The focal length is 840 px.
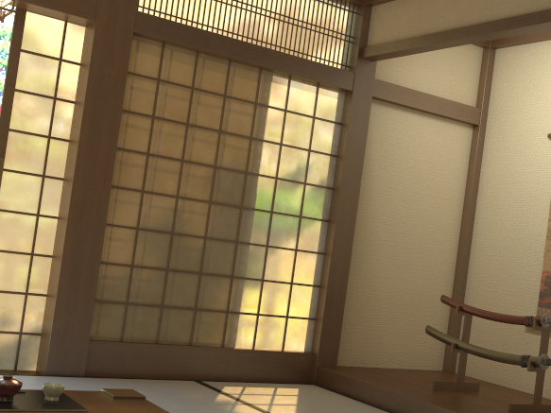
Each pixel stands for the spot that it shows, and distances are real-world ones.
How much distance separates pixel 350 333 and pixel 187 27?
2.62 metres

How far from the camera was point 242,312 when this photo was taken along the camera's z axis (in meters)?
5.99

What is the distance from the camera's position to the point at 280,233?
6.15m

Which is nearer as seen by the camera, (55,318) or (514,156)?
(55,318)

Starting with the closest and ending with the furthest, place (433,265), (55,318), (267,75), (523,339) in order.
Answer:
(55,318), (267,75), (523,339), (433,265)

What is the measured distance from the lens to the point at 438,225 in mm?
6951

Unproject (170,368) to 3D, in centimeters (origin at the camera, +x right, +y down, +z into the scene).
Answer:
(-71, 109, 566)

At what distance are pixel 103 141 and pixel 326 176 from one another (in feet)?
5.96

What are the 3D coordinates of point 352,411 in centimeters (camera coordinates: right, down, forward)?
(49, 131, 532)

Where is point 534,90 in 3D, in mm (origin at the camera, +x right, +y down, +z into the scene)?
(2075, -931, 6720)

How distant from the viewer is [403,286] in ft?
22.2

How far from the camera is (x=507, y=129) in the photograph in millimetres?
6899

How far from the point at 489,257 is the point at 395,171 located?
1074 millimetres

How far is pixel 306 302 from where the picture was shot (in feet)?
20.6

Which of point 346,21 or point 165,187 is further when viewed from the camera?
point 346,21

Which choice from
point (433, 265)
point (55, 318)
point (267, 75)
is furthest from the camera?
point (433, 265)

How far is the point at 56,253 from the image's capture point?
17.4 feet

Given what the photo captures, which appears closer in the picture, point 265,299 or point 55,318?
point 55,318

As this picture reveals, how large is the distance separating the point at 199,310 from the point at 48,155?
147 centimetres

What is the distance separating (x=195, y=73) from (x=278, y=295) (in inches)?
67.6

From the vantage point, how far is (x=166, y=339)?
5690mm

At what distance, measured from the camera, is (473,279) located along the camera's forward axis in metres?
6.98

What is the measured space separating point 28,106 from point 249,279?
6.35 feet
